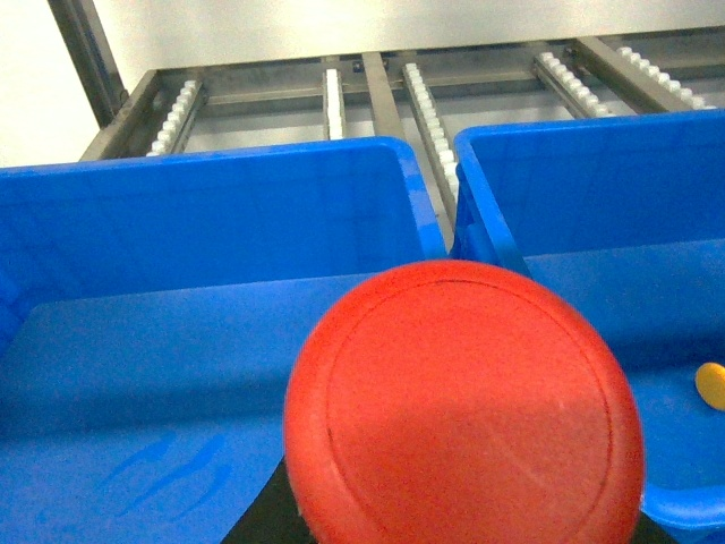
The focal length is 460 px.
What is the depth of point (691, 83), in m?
1.020
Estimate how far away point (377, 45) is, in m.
0.934
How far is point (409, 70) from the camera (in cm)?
91.6
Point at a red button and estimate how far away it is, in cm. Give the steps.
Pixel: (463, 401)
Edges: (286, 402), (633, 402)
Span in pixels = 633 - 286 = 347 px
Real span ≈ 5.2 cm
Depth = focal length × real span / span in pixels = 460 × 5.2 / 347 = 6.9 cm
